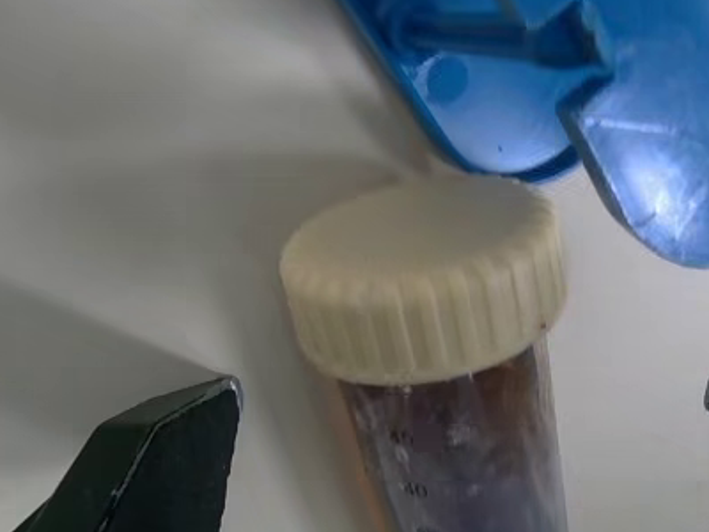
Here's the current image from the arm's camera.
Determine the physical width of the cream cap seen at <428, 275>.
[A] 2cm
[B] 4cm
B
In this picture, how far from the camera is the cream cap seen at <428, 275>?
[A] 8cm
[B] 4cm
A
